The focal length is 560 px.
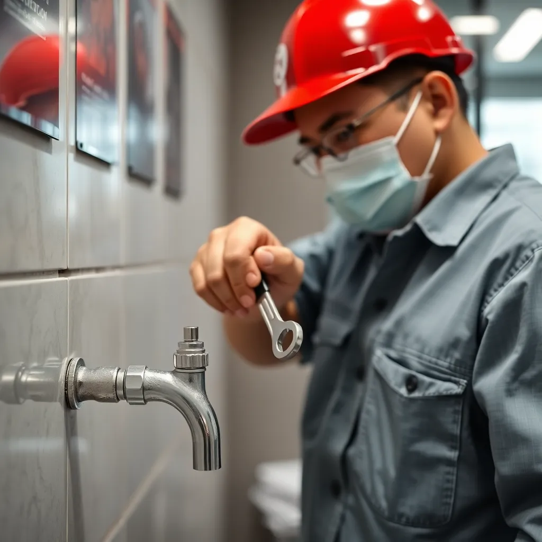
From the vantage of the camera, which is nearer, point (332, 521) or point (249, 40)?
point (332, 521)

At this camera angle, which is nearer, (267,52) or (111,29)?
(111,29)

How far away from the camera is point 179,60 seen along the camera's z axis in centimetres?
110

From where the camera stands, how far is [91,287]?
0.61 meters

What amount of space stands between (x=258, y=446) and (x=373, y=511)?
1.37 meters

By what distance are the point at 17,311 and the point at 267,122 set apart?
0.55 m

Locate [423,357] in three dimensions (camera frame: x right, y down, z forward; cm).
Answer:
(19, 11, 69)

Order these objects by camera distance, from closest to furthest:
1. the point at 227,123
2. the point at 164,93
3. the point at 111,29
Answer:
1. the point at 111,29
2. the point at 164,93
3. the point at 227,123

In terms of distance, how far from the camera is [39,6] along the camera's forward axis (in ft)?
1.47

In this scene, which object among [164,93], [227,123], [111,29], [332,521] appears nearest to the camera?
[111,29]

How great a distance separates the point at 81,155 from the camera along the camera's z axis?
58 centimetres

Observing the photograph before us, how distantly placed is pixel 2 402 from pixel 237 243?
0.30m

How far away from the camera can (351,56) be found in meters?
0.77

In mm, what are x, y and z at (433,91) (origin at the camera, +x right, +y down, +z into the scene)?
(229, -253, 787)

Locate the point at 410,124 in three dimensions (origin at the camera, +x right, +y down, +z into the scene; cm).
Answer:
(19, -20, 78)

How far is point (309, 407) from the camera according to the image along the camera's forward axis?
912 mm

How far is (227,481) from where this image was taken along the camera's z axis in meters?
2.01

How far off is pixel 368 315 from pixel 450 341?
0.57 ft

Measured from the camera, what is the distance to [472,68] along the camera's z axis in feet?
7.20

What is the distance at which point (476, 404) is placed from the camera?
668 millimetres

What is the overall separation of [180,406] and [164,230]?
55 centimetres

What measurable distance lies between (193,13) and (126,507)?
1.09 meters

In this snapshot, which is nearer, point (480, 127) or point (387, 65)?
point (387, 65)
